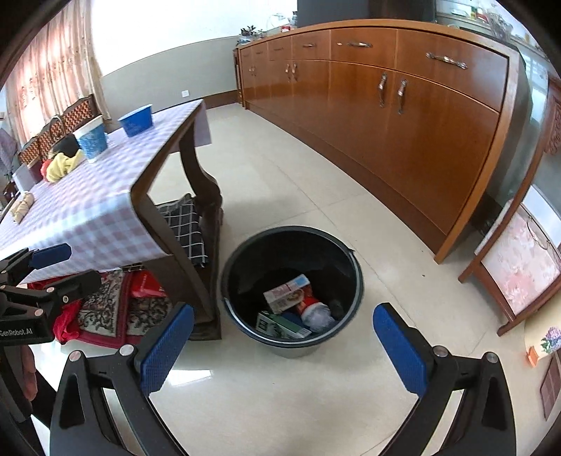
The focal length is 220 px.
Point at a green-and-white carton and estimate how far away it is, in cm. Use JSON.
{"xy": [278, 326], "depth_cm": 46.7}
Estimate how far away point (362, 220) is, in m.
0.791
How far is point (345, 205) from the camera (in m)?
0.854
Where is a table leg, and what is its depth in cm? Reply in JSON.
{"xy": [201, 196], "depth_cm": 70.6}
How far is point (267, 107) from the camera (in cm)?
155.1
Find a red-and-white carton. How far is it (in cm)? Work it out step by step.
Location: (288, 293)
Opposite edges: (268, 305), (310, 284)
Span in the image = √((310 - 268)² + (305 - 284)²) = 47 px
True span ≈ 10.9 cm
Depth = focal length × true span / span in the image = 220 × 10.9 / 47 = 51.0 cm
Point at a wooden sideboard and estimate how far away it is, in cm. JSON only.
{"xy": [403, 116], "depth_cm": 55.5}
